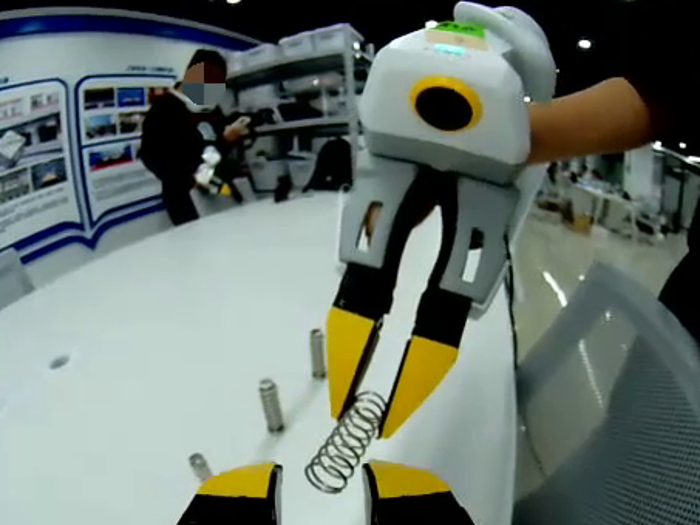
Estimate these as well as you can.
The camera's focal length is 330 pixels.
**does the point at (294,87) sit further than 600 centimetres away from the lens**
No.

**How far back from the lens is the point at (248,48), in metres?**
3.019

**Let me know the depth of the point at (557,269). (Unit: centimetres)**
272.4

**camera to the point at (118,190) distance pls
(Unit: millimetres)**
1927

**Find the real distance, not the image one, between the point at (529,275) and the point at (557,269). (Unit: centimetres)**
44.7

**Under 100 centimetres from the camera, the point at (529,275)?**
No.

